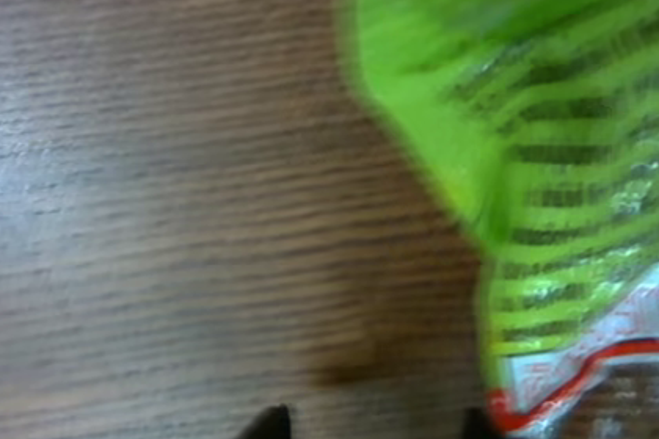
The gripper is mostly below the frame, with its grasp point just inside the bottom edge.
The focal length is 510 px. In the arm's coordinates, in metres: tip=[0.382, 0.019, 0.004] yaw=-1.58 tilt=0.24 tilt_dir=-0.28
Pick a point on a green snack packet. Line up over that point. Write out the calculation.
Green snack packet: at (636, 268)
Where the gripper would land: (370, 396)
Offset right in the picture ≈ 0.036 m
Offset up in the picture ≈ 0.035 m
Picture right, in the arm's axes = (cos(yaw), sin(yaw)) = (cos(-1.58), sin(-1.58)) = (-0.009, -1.000)
Picture up, in the arm's axes = (-sin(yaw), cos(yaw)) = (1.000, -0.009)
Move = offset right × picture right + offset up × picture up = 0.036 × (-0.009, -1.000) + 0.035 × (1.000, -0.009) = (0.035, -0.036) m
Goal = tip + move = (0.382, 0.019) + (0.035, -0.036) = (0.417, -0.017) m
Length of the move = √(0.035² + (-0.036)²) = 0.050 m
Lined up before the move (within 0.02 m)? 0.050 ≥ 0.02, so no
